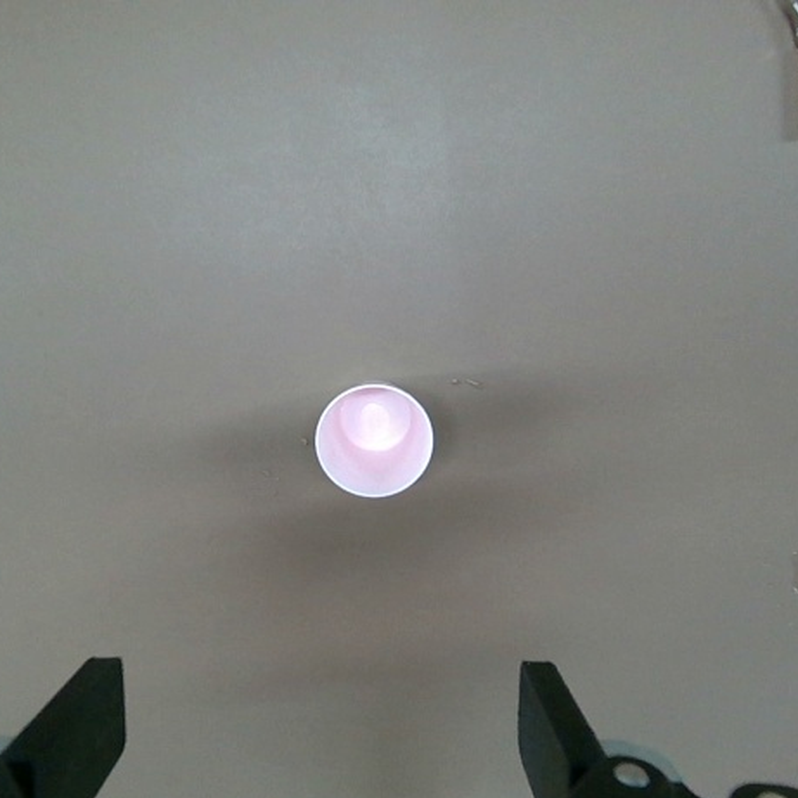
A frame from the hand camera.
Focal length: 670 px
fingertips to the pink cup, full move in tool frame pls
About 16 millimetres to the right, 20 millimetres up and 359 millimetres forward.

